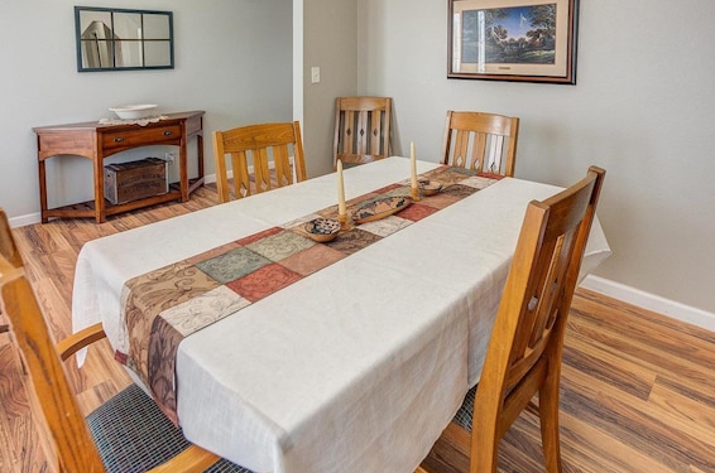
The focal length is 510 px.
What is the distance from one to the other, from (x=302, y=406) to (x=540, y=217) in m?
0.52

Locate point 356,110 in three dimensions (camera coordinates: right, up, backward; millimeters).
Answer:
(-4, 894, -3602)

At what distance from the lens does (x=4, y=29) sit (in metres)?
3.61

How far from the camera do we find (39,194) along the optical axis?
4.02 meters

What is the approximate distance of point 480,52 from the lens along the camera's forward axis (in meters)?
3.01

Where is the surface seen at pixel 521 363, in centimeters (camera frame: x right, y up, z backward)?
(39, -30, -121)

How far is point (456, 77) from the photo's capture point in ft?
10.4

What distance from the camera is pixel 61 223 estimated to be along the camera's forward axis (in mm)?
4000

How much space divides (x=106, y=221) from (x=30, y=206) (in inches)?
23.2

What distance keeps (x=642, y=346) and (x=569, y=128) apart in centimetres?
119

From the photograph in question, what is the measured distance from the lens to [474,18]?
3.00 m

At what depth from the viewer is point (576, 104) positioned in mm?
2717

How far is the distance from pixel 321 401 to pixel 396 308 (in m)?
0.33

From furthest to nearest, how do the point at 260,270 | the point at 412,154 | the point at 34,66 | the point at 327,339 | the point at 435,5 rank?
the point at 34,66, the point at 435,5, the point at 412,154, the point at 260,270, the point at 327,339

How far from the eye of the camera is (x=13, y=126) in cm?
379

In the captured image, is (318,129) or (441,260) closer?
(441,260)

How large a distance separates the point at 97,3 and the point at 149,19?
41cm

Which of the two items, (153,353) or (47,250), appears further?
(47,250)

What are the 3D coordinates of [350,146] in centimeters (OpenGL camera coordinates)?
(-5, 64, -366)

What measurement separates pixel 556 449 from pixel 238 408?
1.12 meters

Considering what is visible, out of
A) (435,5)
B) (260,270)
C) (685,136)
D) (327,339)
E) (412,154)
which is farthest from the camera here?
(435,5)

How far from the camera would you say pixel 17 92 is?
12.3 feet

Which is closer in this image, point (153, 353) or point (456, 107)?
point (153, 353)
